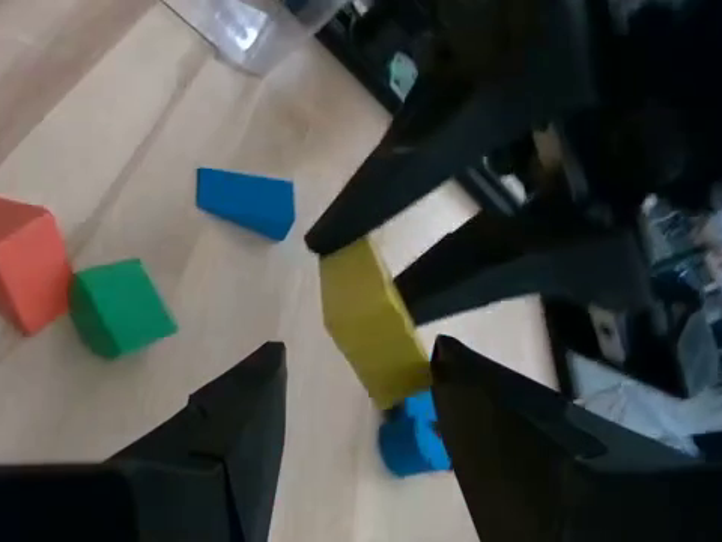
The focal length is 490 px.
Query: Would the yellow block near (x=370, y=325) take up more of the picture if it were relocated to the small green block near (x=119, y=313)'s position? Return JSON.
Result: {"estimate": "no"}
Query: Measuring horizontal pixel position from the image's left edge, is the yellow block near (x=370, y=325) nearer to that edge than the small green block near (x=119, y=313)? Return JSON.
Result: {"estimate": "no"}
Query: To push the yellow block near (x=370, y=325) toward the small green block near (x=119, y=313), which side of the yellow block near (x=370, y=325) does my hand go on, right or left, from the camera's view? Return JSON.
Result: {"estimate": "right"}
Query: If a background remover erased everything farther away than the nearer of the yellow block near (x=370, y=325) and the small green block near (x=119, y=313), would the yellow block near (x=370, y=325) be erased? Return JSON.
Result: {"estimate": "no"}
